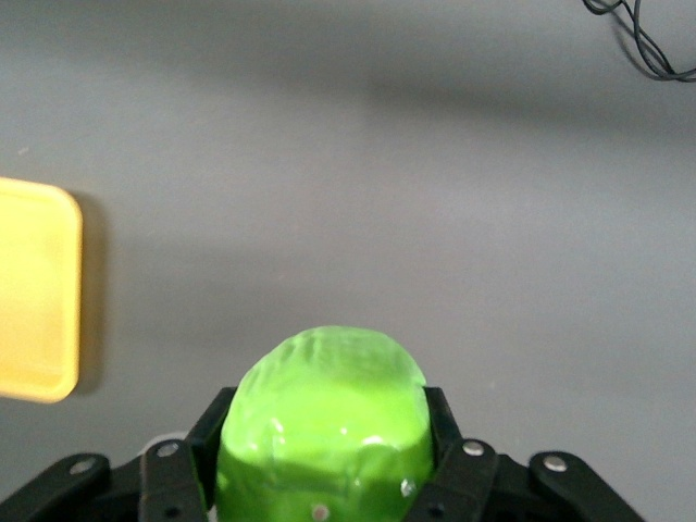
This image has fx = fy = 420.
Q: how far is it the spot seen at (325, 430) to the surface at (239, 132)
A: 0.425 m
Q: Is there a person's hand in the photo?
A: No, there isn't one in view.
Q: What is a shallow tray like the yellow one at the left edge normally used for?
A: It is normally used for holding or carrying things.
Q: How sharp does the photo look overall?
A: Slightly soft and grainy
